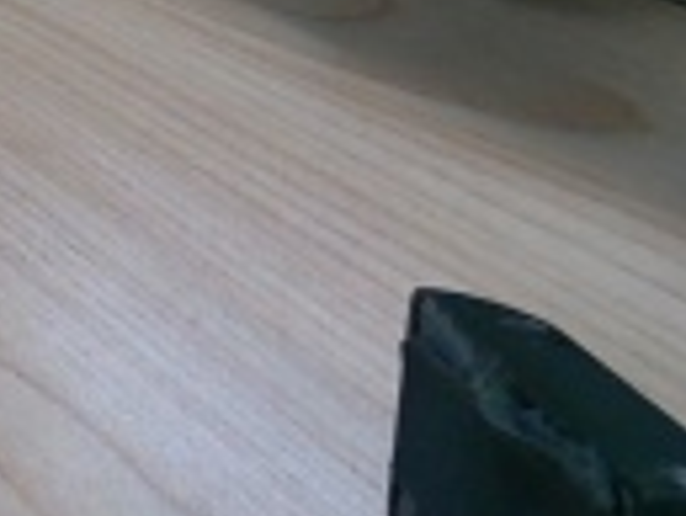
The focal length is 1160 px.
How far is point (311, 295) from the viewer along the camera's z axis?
7.43 inches

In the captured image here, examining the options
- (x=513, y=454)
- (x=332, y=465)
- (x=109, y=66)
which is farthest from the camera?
(x=109, y=66)

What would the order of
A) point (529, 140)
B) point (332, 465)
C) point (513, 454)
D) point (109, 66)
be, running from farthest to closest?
point (109, 66), point (529, 140), point (332, 465), point (513, 454)

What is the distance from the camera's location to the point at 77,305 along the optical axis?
7.51 inches

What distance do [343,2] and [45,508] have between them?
11.2 centimetres

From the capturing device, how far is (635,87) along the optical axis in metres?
0.208

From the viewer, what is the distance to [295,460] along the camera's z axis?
172mm

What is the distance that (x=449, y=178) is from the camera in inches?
7.89

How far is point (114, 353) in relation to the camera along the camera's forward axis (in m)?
0.185

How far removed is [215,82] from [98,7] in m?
0.035

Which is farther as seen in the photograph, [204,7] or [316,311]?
[204,7]

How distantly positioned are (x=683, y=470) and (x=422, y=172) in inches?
5.06

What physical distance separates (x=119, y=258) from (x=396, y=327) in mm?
48

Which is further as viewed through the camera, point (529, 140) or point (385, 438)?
point (529, 140)

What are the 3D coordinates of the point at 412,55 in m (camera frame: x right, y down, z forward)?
(0.011, -0.036, 0.217)

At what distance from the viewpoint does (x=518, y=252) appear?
0.191 meters

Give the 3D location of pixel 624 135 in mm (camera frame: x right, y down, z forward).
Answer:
(43, -19, 203)

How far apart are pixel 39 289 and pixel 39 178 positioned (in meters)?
0.026

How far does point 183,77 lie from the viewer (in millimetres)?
220

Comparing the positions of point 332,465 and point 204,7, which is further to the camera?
point 204,7

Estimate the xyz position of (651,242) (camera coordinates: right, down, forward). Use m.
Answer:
(0.044, -0.002, 0.190)

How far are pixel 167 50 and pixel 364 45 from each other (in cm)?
3.7

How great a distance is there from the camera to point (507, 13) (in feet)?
0.725
